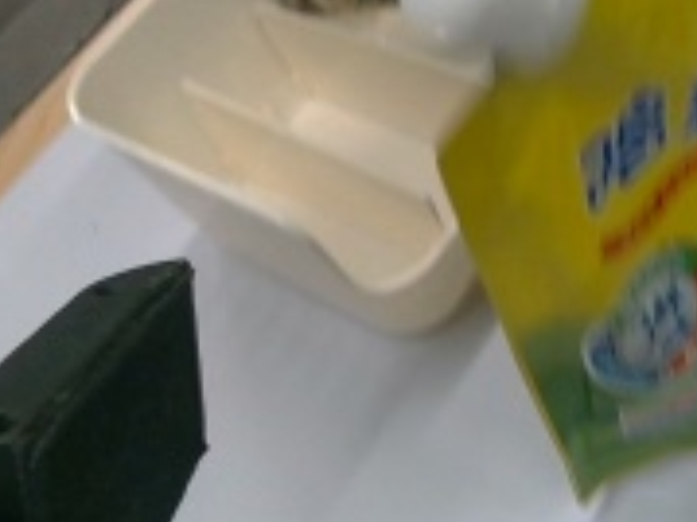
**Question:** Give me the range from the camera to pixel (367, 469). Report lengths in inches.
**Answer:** About 11.7 inches.

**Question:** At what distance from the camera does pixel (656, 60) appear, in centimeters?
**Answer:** About 14.5 centimeters.

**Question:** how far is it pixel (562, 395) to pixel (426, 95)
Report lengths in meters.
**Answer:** About 0.153 meters.

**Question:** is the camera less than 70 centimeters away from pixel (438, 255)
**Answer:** Yes.

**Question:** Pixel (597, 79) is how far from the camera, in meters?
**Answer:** About 0.145 meters.

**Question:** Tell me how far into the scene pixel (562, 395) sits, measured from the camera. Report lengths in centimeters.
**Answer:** About 20.5 centimeters.

